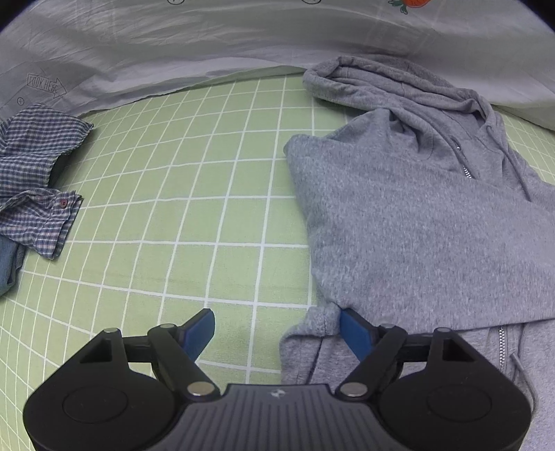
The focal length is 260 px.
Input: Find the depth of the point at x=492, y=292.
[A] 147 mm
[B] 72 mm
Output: [A]
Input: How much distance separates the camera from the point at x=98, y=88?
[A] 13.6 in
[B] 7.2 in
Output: [A]
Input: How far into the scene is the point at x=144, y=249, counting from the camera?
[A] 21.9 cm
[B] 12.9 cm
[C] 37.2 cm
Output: [A]
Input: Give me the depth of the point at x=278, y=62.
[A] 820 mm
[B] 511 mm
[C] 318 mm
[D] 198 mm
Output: [C]
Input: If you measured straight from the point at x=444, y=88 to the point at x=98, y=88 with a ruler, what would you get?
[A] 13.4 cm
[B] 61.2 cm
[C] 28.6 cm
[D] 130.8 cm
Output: [B]
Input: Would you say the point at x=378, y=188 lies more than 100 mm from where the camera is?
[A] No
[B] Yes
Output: [B]
